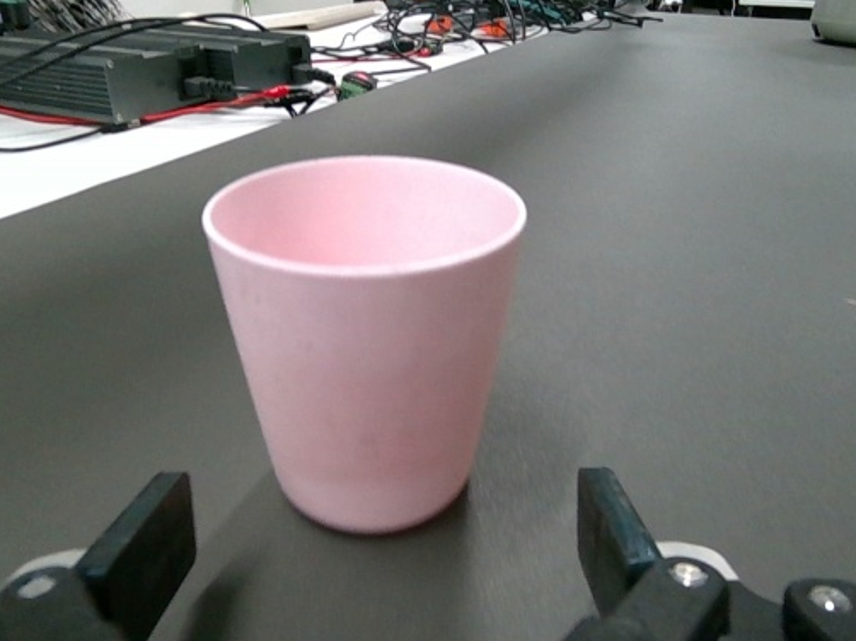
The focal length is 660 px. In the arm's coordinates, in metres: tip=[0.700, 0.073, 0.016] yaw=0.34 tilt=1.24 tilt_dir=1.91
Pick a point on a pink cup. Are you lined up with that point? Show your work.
Pink cup: pixel (362, 355)
Spot straight below the gripper: (388, 514)
Offset right in the image ≈ -0.003 m
Offset up in the image ≈ -0.009 m (measured parallel to the ground, though from here the point appears above the landing spot)
Image right, in the arm's axes = (cos(yaw), sin(yaw)) = (cos(0.34), sin(0.34)) = (0.943, 0.333)
Image up, in the arm's axes = (-sin(yaw), cos(yaw)) = (-0.333, 0.943)
Move = offset right * image right + offset up * image up = -0.003 * (0.943, 0.333) + (-0.009) * (-0.333, 0.943) = (0.000, -0.009) m
Target = tip + move = (0.700, 0.073) + (0.000, -0.009) = (0.700, 0.064) m
Distance to move = sqrt(0.000^2 + (-0.009)^2) = 0.009 m
Lined up (within 0.02 m)? 0.009 < 0.02, so yes
